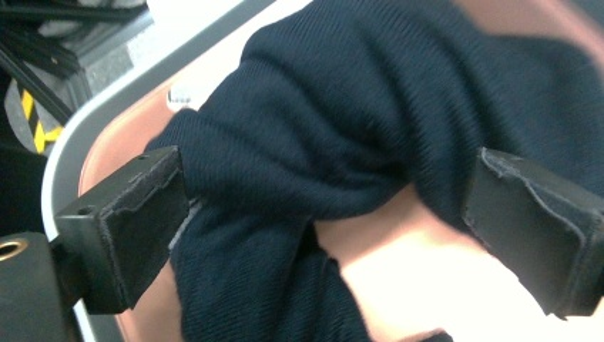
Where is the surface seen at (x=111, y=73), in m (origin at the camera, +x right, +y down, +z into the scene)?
(-0.654, -0.337, 1.055)

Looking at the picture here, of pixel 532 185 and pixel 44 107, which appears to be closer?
pixel 532 185

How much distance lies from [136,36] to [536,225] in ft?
4.179

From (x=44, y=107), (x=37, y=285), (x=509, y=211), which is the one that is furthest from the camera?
(x=44, y=107)

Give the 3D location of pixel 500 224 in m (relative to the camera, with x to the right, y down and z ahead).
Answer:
(0.050, 0.013, 0.077)

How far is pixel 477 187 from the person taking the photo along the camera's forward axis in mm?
83

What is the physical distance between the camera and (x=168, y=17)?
0.241 meters

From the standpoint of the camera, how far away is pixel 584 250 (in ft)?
0.182

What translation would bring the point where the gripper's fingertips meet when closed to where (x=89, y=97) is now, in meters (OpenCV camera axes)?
(-0.739, -0.254, 0.938)

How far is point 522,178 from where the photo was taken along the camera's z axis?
0.068m

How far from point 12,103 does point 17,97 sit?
3.0cm

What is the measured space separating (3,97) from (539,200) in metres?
1.427

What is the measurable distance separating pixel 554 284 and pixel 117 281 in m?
0.091

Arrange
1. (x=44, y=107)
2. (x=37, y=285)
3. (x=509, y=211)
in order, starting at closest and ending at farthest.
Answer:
1. (x=37, y=285)
2. (x=509, y=211)
3. (x=44, y=107)

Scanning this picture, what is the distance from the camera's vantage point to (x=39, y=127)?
1.032 m

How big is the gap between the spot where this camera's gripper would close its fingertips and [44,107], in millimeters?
1183

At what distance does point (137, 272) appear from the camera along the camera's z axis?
0.240 feet

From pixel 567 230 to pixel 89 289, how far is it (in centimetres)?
9.7

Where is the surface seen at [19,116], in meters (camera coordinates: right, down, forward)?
(-0.963, -0.188, 1.045)

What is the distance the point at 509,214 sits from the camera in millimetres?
73

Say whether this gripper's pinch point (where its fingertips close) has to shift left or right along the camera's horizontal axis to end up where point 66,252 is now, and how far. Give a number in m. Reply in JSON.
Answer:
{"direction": "left", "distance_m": 0.059}

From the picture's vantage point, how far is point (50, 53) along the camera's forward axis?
1019 millimetres

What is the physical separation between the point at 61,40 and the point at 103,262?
141.0 cm

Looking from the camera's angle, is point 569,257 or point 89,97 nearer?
point 569,257

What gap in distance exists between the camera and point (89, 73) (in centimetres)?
107.3

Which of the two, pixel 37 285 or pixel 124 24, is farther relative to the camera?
pixel 124 24

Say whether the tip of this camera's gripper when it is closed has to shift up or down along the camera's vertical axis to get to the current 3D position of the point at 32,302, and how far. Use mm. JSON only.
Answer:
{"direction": "down", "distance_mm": 19}
